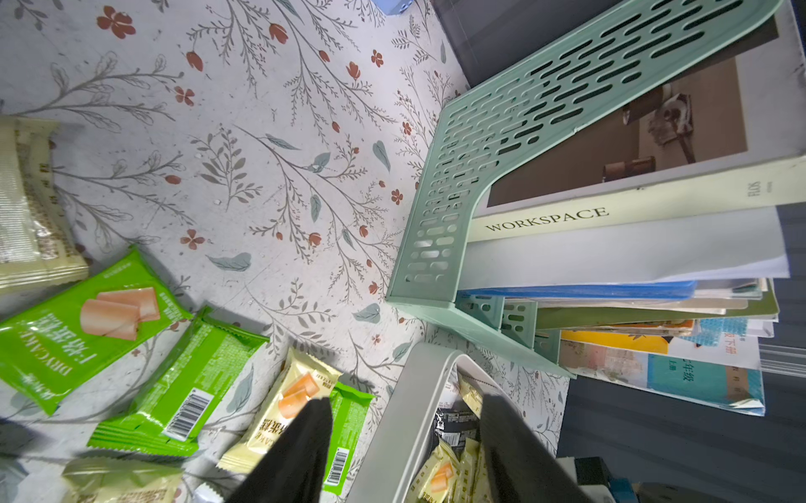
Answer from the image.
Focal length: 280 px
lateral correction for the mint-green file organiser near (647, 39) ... right
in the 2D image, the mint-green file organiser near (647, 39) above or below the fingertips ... above
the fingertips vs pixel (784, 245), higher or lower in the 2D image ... lower
